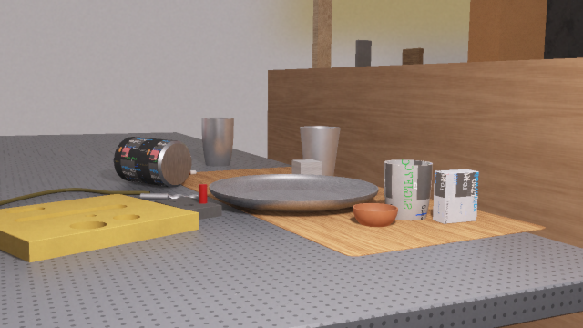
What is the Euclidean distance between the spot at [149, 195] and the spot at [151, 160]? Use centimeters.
10 centimetres
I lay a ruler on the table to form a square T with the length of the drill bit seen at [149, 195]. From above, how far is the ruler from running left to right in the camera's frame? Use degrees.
88°
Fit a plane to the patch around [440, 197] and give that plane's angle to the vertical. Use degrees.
0°
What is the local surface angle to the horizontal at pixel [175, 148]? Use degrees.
89°
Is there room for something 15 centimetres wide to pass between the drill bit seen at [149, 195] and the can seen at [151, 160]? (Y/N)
N
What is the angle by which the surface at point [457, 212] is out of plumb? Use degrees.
0°
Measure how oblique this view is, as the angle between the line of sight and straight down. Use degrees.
83°
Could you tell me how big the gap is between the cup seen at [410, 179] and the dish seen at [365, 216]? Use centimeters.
1 centimetre
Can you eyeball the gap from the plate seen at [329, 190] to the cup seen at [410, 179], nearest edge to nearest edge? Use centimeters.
2 centimetres
